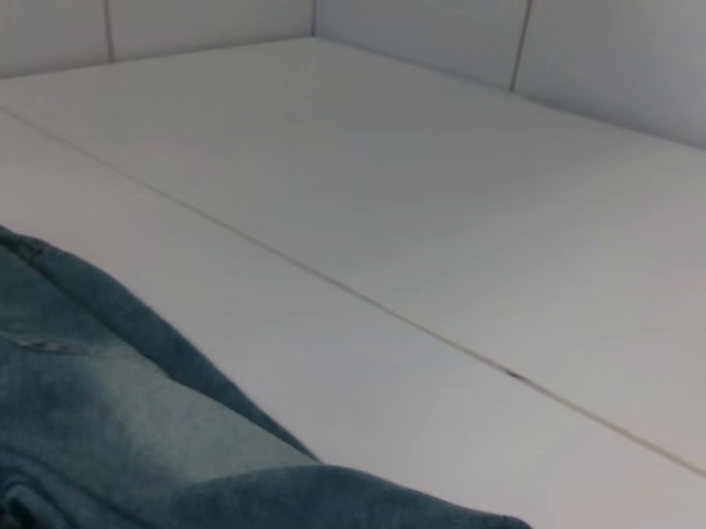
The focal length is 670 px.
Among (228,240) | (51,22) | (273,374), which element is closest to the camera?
(273,374)

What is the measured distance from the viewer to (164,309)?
424 millimetres

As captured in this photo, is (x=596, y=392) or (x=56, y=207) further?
(x=56, y=207)

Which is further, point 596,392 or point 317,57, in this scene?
point 317,57

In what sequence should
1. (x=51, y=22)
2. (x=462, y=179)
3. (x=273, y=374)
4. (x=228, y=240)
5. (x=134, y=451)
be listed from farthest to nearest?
(x=51, y=22) → (x=462, y=179) → (x=228, y=240) → (x=273, y=374) → (x=134, y=451)

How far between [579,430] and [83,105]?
64.5 centimetres

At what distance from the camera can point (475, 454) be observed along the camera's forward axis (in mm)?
337

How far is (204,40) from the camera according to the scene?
99.7cm

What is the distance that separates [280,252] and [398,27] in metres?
0.692

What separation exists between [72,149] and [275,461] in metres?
0.461

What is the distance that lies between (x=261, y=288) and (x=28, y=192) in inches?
9.41

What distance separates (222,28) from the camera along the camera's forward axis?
1011 mm

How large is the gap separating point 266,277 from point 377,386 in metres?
0.135

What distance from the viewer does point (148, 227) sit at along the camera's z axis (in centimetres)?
51.9

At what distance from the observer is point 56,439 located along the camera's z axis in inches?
11.75

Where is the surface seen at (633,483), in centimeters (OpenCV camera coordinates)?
(13.4, 10.6, 33.0)

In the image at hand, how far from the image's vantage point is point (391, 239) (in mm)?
540

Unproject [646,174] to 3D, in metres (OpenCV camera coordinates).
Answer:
(0.316, -0.101, 0.744)

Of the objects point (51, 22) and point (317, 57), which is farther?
point (317, 57)

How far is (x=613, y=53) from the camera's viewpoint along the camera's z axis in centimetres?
89.4

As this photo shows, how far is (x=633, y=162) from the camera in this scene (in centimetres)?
77.5

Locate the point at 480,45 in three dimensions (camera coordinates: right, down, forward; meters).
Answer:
(0.179, -0.330, 1.004)

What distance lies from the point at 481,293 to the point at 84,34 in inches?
25.80
